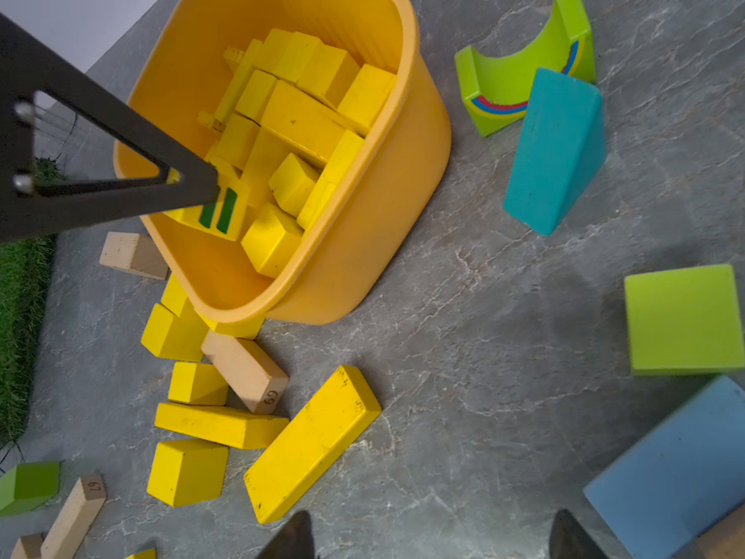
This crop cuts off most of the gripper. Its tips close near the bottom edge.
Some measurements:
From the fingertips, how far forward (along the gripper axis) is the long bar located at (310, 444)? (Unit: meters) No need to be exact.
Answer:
Approximately 0.09 meters.
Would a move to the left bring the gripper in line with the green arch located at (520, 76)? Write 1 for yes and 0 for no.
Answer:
0
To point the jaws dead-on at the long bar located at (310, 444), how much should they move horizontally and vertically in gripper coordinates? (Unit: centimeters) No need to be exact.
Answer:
It's 6 centimeters left and 5 centimeters down.
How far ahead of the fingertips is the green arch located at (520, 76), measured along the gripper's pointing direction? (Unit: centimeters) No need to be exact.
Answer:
It's 15 centimeters.
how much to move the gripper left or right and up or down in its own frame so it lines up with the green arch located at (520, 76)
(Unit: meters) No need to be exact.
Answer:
Shift 0.04 meters right and 0.11 meters up.
